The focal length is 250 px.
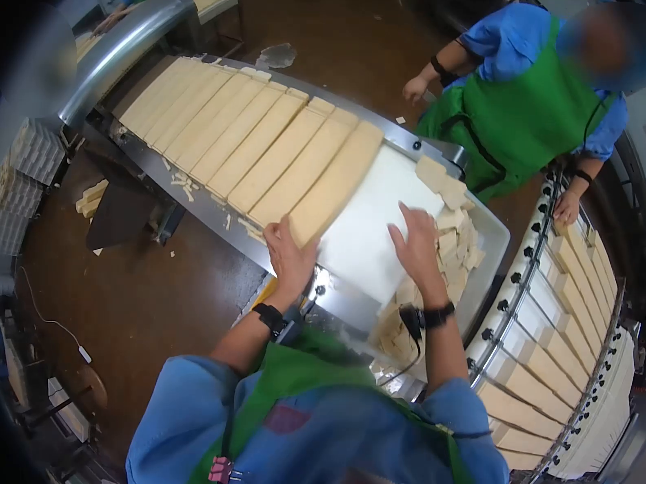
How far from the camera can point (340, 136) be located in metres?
0.61

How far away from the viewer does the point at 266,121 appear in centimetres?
63.2

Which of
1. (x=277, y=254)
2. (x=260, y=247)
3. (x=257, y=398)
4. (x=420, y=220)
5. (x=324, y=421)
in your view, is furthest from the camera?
(x=260, y=247)

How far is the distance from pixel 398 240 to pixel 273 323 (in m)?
0.28

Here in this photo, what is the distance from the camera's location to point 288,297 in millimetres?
469

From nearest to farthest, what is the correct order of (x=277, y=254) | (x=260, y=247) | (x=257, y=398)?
(x=257, y=398) → (x=277, y=254) → (x=260, y=247)

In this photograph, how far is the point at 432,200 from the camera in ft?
2.04

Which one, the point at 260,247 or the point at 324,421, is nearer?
the point at 324,421

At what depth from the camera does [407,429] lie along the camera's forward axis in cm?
21.4

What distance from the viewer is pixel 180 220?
1.58 m

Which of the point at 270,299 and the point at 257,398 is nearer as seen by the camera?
the point at 257,398

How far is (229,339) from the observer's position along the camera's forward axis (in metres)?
0.38

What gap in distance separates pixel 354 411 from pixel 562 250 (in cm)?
89.1

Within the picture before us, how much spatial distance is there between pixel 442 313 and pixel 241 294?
4.551ft

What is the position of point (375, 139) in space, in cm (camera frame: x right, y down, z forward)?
(13.4, -27.6, 62.1)

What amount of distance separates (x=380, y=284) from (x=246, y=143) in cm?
50.6

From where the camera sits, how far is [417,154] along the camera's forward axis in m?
0.65

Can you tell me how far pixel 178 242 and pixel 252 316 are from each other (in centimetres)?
145.3

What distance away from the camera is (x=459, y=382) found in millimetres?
340

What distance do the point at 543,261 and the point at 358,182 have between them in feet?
2.18

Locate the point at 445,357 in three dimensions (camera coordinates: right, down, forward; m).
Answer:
(0.209, 0.203, 0.366)

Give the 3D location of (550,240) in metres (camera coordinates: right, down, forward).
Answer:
(0.820, -0.015, 0.631)

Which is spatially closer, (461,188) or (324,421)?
(324,421)
